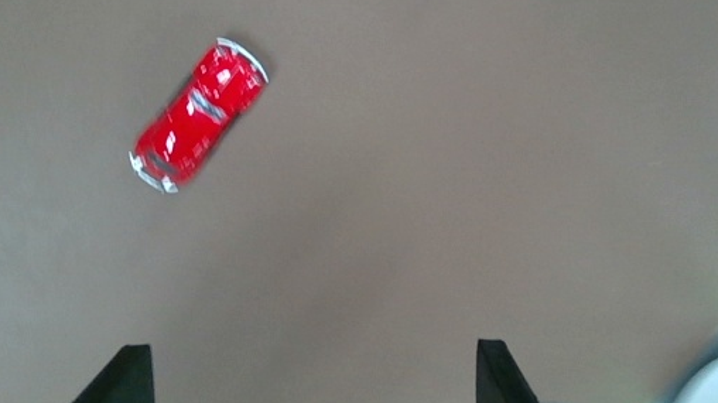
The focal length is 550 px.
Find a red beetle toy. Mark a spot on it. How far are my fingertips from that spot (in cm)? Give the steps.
Where the fingertips would meet: at (317, 353), depth ≈ 16.4 cm
Red beetle toy: at (198, 115), depth ≈ 37.8 cm
Ahead = object depth - fingertip depth = 37.8 - 16.4 = 21.4 cm
Right of the fingertips ≈ -9.6 cm
Down from the fingertips ≈ -8.4 cm
Straight-line distance = √(ahead² + right² + down²) = √(21.4² + (-9.6)² + (-8.4)²) = 24.9 cm
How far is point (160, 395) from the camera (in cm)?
45.2
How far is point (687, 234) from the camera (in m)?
0.48
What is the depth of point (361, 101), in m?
0.41
